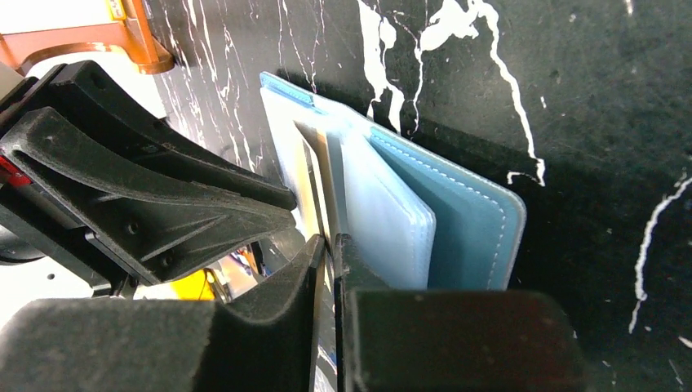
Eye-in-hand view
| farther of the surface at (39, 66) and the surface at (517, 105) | The surface at (39, 66). |
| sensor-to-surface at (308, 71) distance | 158 mm. |
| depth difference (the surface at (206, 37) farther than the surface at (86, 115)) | 105 mm. |
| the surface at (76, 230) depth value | 163 mm. |
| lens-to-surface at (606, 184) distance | 74 mm. |
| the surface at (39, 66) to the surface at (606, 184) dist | 519 mm. |
